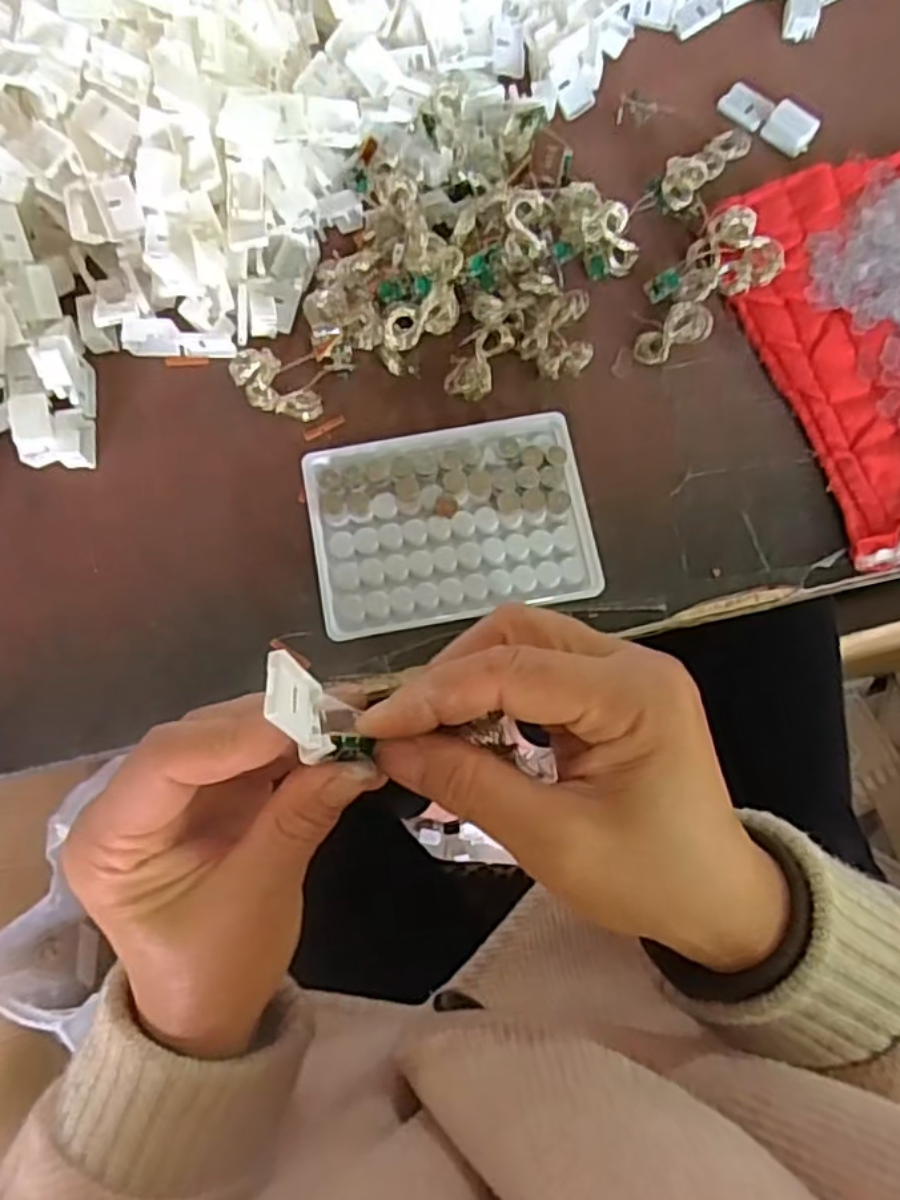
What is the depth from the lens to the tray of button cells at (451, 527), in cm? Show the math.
Edges: (313, 550), (586, 503)
Real span across the view ≈ 13.3 cm
Span in the image = √((586 - 313)² + (550 - 503)²) = 277 px
Focal length ≈ 790 px
Depth = focal length · real span / span in the image = 790 · 13.3 / 277 = 37.9 cm
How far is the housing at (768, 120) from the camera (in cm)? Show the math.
Edges: (727, 90), (811, 143)
Real span across the view ≈ 5.6 cm
Span in the image = √((811 - 727)² + (143 - 90)²) = 99 px
Depth = focal length · real span / span in the image = 790 · 5.6 / 99 = 44.7 cm
